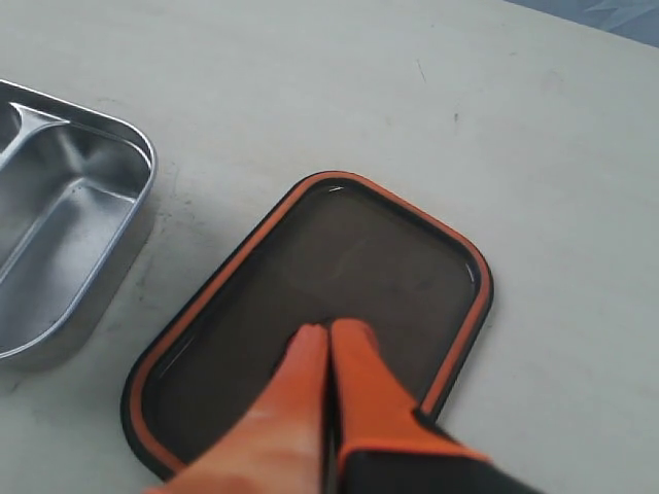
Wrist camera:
[INFO] depth to pixel (521, 222): 37.8 cm
[INFO] depth to pixel (531, 239): 37.1 cm
[INFO] depth to the upturned lid at (390, 247): 35.0 cm
[INFO] depth to pixel (151, 205): 31.7 cm
[INFO] depth to pixel (420, 147): 40.5 cm
[INFO] depth to pixel (438, 141): 41.0 cm
[INFO] pixel (619, 149) depth: 43.0 cm
[INFO] pixel (302, 308) range from camera: 32.0 cm
